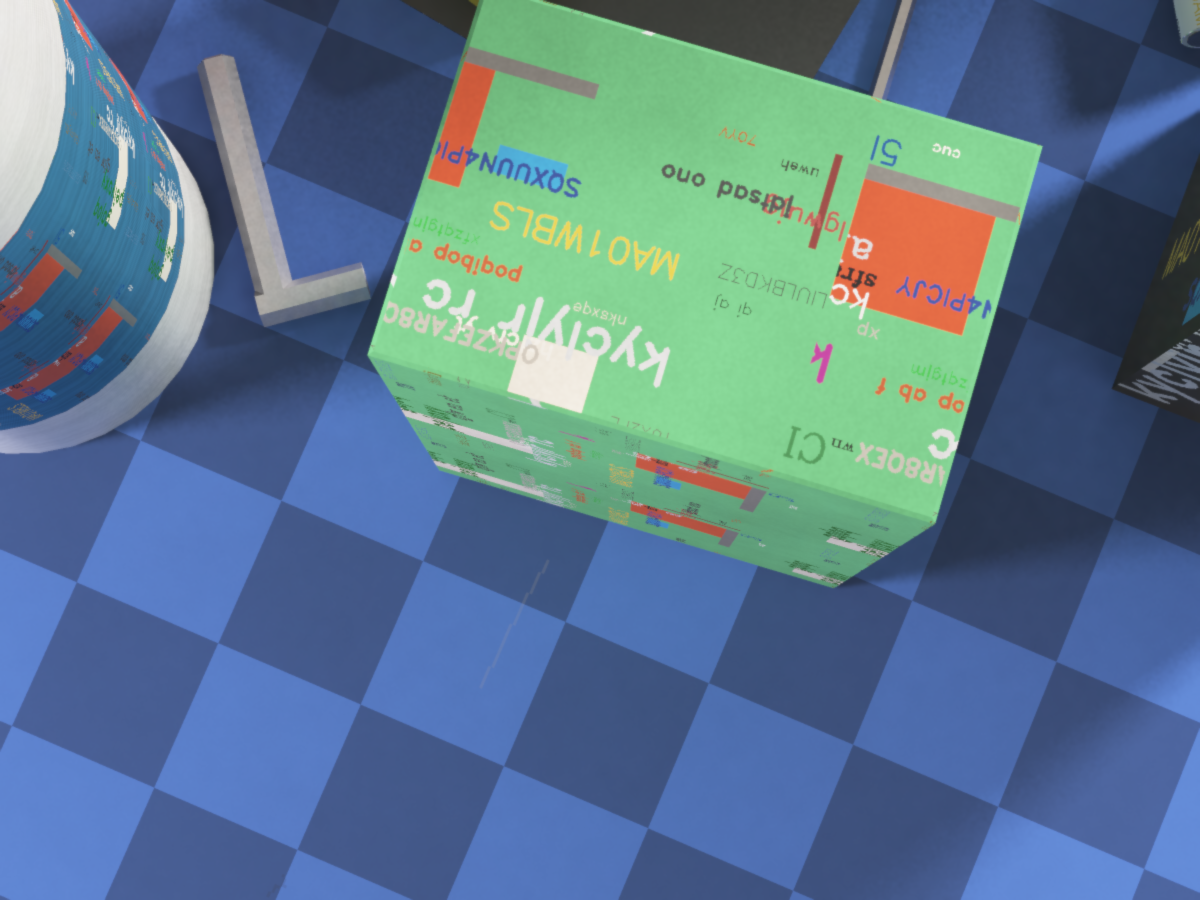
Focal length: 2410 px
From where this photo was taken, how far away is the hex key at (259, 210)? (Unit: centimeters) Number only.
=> 55.1
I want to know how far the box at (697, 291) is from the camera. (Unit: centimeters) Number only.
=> 38.4
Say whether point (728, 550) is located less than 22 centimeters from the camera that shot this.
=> nope
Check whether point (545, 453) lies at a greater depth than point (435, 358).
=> yep
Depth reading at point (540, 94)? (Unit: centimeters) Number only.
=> 38.8
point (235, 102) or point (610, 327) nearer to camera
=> point (610, 327)
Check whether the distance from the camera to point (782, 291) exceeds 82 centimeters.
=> nope
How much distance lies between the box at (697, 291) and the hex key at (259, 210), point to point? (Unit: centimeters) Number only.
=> 19.4
